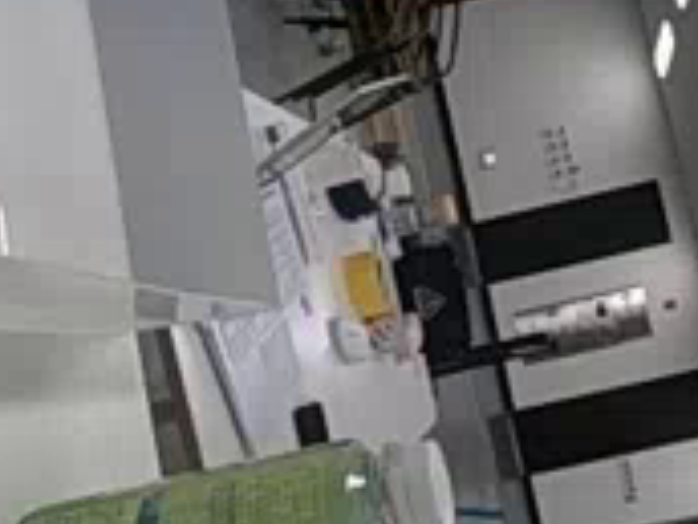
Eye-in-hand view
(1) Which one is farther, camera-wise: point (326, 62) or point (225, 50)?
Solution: point (326, 62)
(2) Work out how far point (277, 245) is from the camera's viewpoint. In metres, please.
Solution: 1.16
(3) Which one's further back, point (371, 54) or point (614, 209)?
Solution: point (614, 209)
